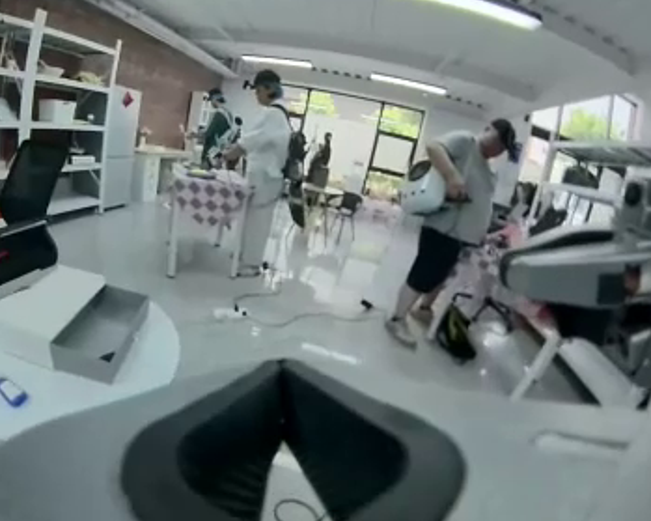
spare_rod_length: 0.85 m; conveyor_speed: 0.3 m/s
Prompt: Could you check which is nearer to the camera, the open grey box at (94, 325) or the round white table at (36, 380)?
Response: the round white table

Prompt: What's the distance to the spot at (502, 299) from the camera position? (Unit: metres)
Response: 3.23 m

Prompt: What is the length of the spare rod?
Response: 0.85 m

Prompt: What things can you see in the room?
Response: I can see people, tables, chairs, white shelves, an open box, a cable on the floor and large windows.

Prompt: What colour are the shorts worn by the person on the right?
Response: The shorts are black.

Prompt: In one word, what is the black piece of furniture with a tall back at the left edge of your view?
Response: Chair

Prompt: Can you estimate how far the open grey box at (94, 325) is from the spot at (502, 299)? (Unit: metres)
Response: 3.79 m

